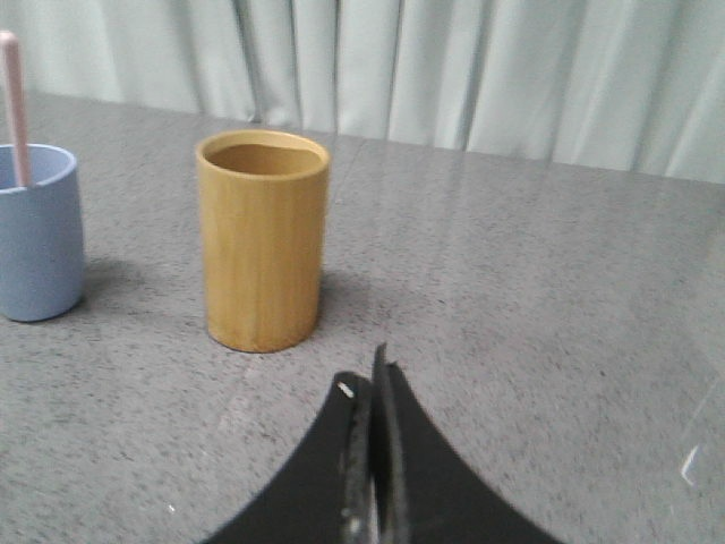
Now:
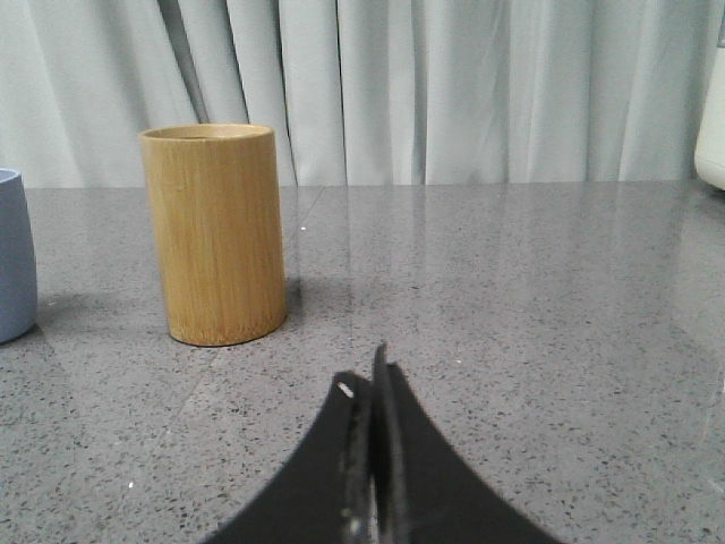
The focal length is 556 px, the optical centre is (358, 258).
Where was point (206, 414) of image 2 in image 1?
[239, 436]
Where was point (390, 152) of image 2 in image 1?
[436, 112]
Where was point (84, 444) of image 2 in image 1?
[129, 456]
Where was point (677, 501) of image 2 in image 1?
out of view
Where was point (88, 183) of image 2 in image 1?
[127, 98]
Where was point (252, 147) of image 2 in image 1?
[307, 185]
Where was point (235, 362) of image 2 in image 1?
[266, 374]
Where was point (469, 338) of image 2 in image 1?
[486, 378]
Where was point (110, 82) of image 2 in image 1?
[156, 0]
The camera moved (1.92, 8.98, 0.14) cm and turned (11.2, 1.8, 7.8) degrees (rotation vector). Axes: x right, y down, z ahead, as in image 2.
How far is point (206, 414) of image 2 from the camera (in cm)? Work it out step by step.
Match in image 1: (239, 436)
Lens distortion: small
With the camera's turn undone = (239, 436) rotated by (-11.2, -1.8, -7.8) degrees = (245, 585)
Disparity in y = 585 - 414 = 171 px
Pixels from centre = 585 - 258 = 327 px
Depth = (focal length × move down - pixels from centre × move ahead) / disparity = (556 × 8.98 - 327 × 0.14) / 171 = (4992.88 - 45.78) / 171 = 4947.1 / 171 = 28.9 cm
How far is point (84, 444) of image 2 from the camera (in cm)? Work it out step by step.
Match in image 1: (129, 456)
Lens distortion: small
With the camera's turn undone = (129, 456) rotated by (-11.2, -1.8, -7.8) degrees = (124, 629)
Disparity in y = 629 - 444 = 185 px
Pixels from centre = 629 - 258 = 371 px
Depth = (focal length × move down - pixels from centre × move ahead) / disparity = (556 × 8.98 - 371 × 0.14) / 185 = (4992.88 - 51.94) / 185 = 4940.94 / 185 = 26.7 cm
